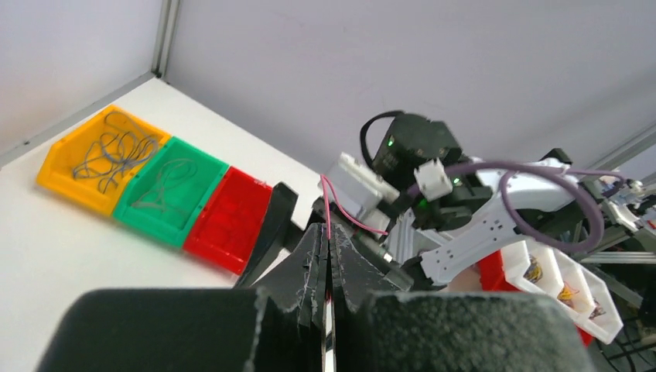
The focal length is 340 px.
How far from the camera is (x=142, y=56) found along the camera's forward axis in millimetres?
778

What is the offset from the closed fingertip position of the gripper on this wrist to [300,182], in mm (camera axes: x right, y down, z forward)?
(-79, -35, 692)

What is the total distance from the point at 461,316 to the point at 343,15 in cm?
75.4

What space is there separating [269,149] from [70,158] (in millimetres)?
414

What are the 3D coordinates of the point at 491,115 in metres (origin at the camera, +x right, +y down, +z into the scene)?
(0.361, -0.166, 0.759)

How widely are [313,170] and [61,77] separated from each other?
57.1cm

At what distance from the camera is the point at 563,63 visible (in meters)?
0.660

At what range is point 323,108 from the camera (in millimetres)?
823

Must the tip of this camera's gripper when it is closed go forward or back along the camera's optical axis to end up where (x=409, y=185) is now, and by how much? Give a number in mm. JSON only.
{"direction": "forward", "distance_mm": 168}

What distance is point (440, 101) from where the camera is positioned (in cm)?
75.9

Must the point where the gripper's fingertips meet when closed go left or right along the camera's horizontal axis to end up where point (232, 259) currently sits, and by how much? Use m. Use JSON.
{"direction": "left", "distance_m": 0.173}

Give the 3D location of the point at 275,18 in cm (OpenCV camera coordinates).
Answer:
(-12.5, -36.8, 71.9)

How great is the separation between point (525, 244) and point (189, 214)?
83.5 centimetres

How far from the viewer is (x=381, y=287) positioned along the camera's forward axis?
0.254ft

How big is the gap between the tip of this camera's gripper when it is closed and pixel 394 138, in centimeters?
17.1

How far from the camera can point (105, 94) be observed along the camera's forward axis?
72.4 centimetres

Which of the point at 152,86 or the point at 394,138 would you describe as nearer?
the point at 394,138

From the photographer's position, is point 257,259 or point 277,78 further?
point 277,78

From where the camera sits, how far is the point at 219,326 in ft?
0.101

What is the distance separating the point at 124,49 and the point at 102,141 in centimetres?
22.7

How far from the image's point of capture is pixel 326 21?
0.702m

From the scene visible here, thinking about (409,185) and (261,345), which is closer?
(261,345)

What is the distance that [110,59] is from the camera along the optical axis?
0.679 metres

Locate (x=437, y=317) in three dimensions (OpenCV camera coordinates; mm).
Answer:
(10, 12, 31)

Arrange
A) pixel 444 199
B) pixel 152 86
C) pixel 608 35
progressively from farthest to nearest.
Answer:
pixel 152 86, pixel 608 35, pixel 444 199

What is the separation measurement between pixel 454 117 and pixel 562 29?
9.99 inches

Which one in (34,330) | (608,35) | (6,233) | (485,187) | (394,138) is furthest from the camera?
(608,35)
